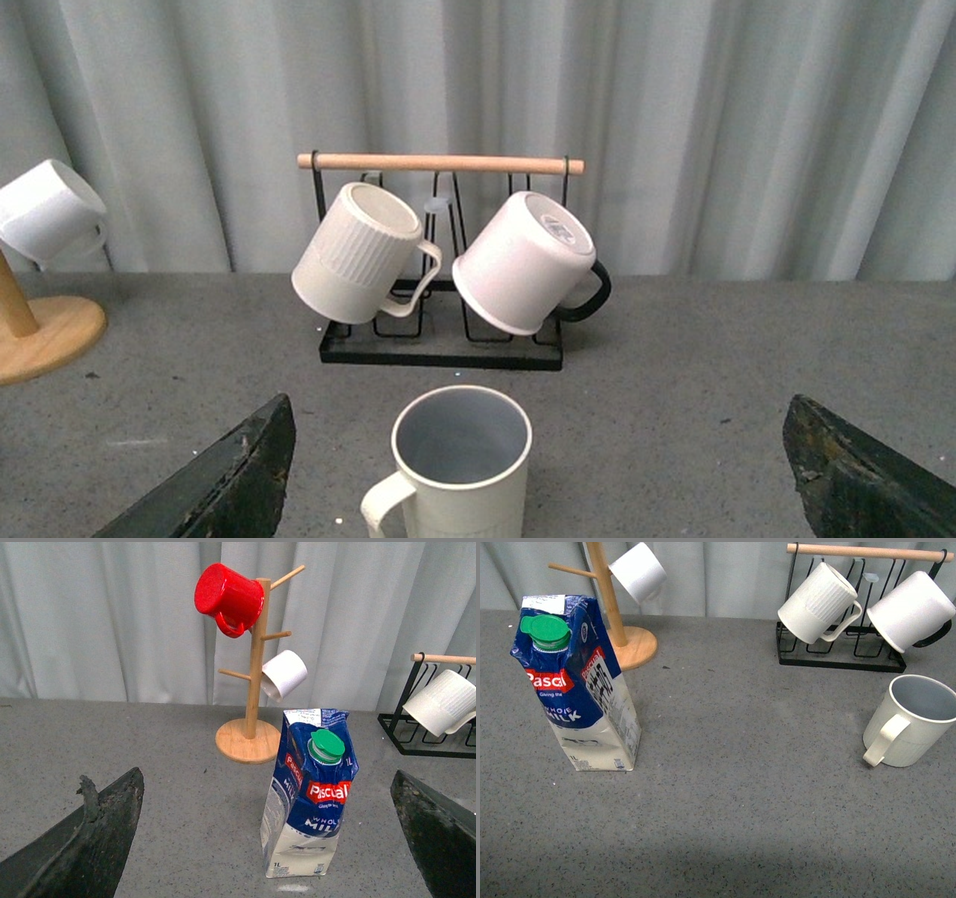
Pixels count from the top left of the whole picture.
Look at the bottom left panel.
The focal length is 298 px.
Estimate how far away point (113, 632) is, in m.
0.60
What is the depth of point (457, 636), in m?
0.63
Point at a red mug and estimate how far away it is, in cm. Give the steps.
Position in the image: (228, 597)
Opposite edges: (196, 587), (259, 616)
Apparent span = √((259 − 196)² + (616 − 587)²) = 69 px
Physical span ≈ 9.4 cm
Depth = focal length × physical span ÷ apparent span = 298 × 9.4 ÷ 69 = 40.6 cm
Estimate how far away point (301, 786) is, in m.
0.27
